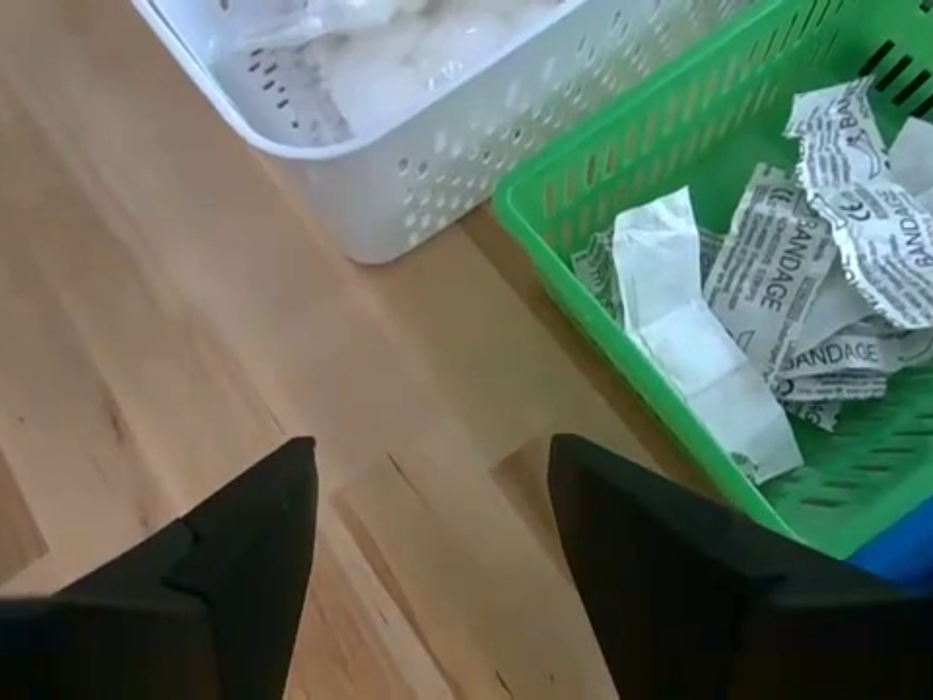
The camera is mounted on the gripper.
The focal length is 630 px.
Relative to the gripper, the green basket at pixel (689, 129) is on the right.
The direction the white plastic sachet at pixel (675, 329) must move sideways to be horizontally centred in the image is left.
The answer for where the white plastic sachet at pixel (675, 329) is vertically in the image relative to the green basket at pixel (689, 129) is down.
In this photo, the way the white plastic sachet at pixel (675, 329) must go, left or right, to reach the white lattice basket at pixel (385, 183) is left.
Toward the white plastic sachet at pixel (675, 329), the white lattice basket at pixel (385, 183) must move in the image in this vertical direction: down.
